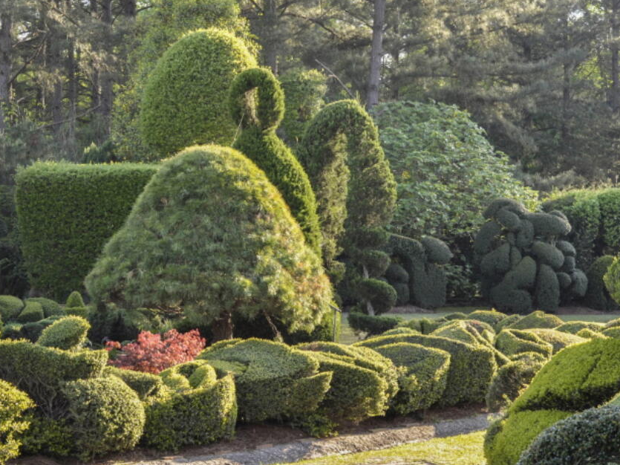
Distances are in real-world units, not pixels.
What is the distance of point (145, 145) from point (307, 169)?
429cm

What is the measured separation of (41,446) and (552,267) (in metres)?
14.1

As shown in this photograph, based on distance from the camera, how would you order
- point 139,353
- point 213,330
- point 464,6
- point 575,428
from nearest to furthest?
1. point 575,428
2. point 139,353
3. point 213,330
4. point 464,6

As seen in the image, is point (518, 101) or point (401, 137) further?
point (518, 101)

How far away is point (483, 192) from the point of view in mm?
20920

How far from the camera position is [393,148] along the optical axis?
21809mm

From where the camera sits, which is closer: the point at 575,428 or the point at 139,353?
the point at 575,428

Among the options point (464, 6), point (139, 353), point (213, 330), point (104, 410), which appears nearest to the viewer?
point (104, 410)

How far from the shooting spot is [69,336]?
22.0 ft

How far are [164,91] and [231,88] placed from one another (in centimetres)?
298

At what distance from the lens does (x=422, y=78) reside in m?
29.4

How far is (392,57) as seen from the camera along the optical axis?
31.4m

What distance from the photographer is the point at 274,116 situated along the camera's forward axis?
10.9 meters

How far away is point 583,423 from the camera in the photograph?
3991 millimetres

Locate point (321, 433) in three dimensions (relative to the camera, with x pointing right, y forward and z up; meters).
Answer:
(0.09, 7.40, -1.72)

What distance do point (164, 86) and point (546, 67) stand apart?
67.5 feet

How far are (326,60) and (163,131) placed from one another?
652 inches

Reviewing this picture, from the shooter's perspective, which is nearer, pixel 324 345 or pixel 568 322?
pixel 324 345

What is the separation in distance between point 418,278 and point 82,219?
740 cm

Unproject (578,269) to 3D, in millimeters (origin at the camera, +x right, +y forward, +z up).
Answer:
(6146, 19779, -837)

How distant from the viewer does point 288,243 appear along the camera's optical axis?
9.53 metres

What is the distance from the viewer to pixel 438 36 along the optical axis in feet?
92.0

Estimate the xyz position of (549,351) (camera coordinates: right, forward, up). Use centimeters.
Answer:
(255, 923, -127)
